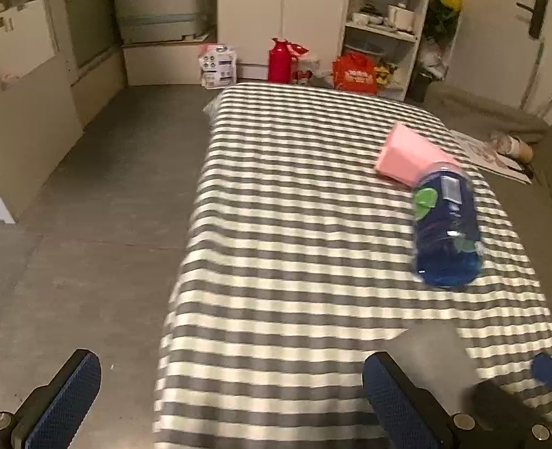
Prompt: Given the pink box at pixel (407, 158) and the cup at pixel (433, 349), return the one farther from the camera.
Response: the pink box

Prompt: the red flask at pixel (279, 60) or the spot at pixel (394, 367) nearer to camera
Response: the spot at pixel (394, 367)

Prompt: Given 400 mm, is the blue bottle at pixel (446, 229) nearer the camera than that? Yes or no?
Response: yes

